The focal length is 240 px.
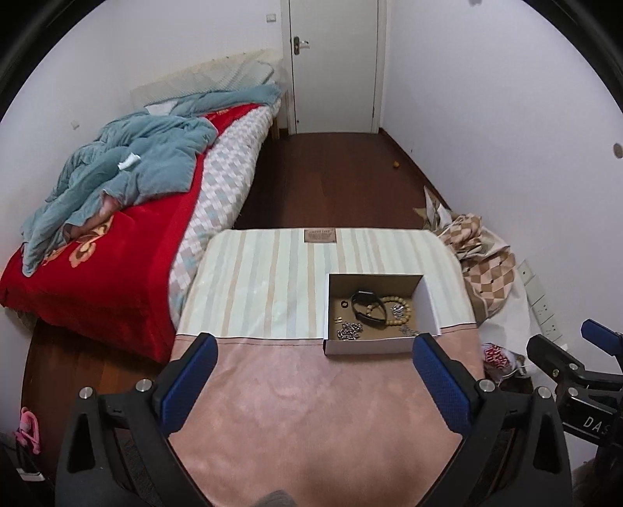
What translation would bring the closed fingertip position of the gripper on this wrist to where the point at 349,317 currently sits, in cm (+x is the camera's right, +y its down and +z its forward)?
(6.6, 6.2, 29.5)

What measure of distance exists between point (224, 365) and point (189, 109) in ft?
6.626

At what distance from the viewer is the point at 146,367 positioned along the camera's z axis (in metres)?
0.746

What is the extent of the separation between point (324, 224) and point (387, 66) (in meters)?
1.782

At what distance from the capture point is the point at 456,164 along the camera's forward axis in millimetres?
1099

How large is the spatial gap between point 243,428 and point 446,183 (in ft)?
5.018

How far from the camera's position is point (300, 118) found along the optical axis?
6.828 feet

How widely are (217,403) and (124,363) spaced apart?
2.694ft

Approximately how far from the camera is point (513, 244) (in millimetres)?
753

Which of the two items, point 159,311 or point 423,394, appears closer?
point 423,394

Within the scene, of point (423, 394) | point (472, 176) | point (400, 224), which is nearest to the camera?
point (423, 394)

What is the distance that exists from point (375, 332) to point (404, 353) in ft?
0.215

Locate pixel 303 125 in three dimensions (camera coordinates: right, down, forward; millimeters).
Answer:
(-104, -1421, 2147)

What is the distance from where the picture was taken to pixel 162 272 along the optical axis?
1.429ft

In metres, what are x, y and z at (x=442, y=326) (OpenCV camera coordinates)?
(0.250, 0.119, 0.405)

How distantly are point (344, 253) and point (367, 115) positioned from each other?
2210 millimetres

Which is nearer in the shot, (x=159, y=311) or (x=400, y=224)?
(x=159, y=311)

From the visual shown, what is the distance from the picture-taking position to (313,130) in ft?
7.199

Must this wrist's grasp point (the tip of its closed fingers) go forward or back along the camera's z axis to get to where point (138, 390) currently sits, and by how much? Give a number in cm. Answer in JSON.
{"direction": "back", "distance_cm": 6.9}

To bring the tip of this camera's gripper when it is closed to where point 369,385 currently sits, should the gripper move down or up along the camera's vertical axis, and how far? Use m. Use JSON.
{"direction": "down", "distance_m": 0.161}

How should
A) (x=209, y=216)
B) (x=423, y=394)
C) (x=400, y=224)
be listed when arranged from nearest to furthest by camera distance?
(x=423, y=394), (x=209, y=216), (x=400, y=224)

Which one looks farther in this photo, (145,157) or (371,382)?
(145,157)

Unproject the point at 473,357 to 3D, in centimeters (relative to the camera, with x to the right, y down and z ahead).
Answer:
(30.6, 17.7, 35.7)

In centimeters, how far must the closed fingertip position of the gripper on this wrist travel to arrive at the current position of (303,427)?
27.6

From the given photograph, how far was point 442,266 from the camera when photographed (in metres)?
0.493

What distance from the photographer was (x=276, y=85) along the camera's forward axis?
1584mm

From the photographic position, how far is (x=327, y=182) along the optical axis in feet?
5.094
